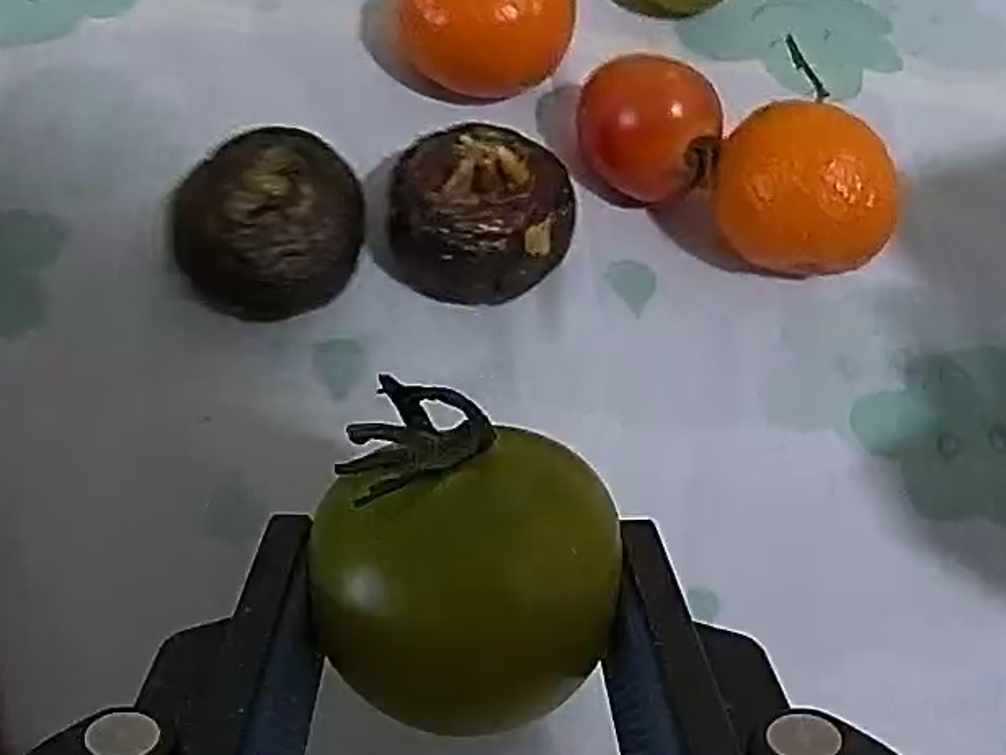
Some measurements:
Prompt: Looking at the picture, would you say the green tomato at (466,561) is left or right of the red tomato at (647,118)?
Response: left

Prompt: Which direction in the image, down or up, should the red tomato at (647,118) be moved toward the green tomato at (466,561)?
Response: down

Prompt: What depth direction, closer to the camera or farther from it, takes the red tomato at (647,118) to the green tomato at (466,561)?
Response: closer

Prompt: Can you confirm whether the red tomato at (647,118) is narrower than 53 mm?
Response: Yes.

